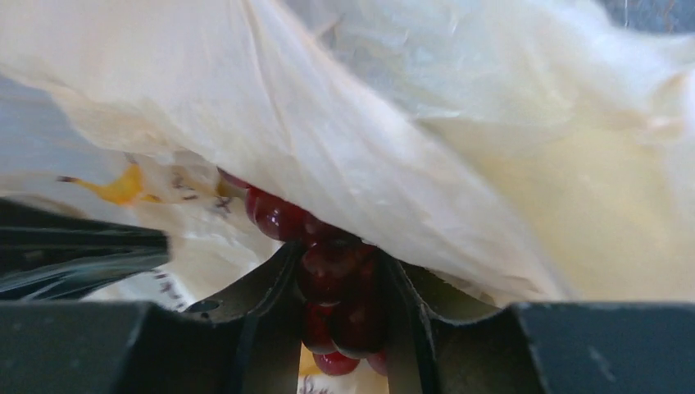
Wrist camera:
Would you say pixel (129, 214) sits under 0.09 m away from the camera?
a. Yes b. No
b
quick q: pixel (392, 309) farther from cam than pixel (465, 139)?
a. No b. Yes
a
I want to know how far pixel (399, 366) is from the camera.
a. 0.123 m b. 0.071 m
b
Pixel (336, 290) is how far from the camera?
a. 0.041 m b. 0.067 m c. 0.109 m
c
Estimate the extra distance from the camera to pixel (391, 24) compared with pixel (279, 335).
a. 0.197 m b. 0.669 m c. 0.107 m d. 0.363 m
c
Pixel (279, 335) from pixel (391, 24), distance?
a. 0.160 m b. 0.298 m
a
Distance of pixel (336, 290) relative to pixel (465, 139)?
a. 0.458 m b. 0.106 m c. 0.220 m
b
